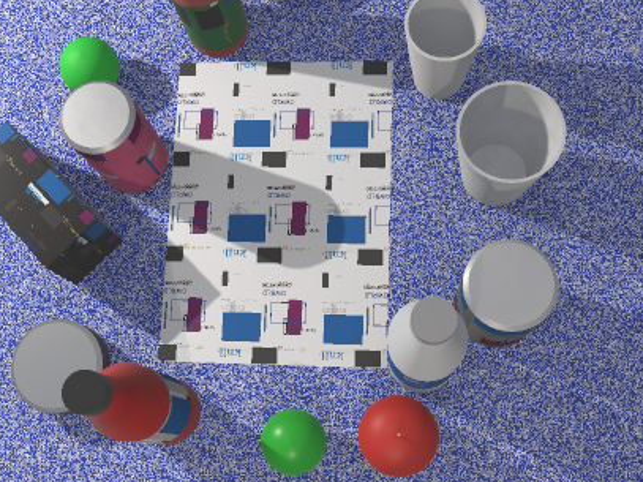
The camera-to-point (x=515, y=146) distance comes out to 82.3 centimetres.
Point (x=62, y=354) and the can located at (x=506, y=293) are 39.2 centimetres apart.
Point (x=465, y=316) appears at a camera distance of 73.7 centimetres.
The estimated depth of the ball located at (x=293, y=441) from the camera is 73.0 centimetres.
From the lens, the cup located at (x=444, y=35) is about 83.1 centimetres away.
